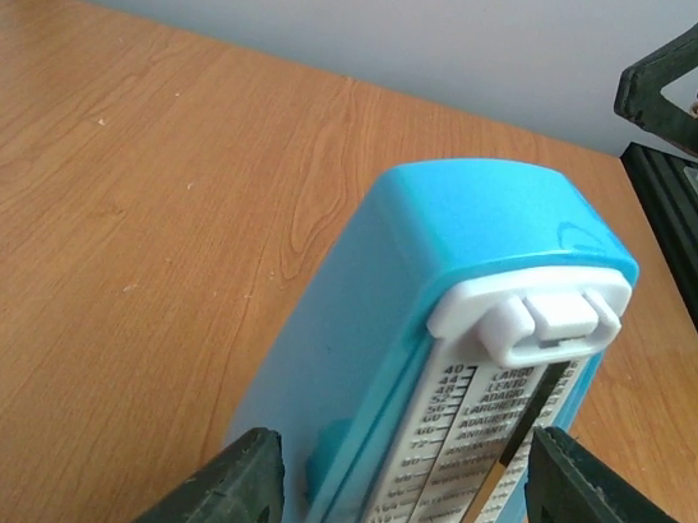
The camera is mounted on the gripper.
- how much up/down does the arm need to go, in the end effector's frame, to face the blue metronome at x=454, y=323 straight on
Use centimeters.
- 3.9 cm up
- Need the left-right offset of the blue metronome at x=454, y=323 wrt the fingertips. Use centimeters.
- 0.6 cm to the right
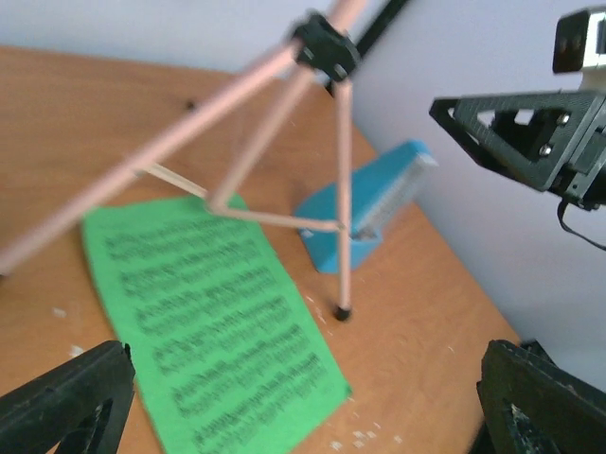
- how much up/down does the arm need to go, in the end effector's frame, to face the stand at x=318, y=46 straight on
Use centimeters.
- 7.9 cm up
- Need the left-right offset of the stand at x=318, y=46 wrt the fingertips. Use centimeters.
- 0.9 cm to the right
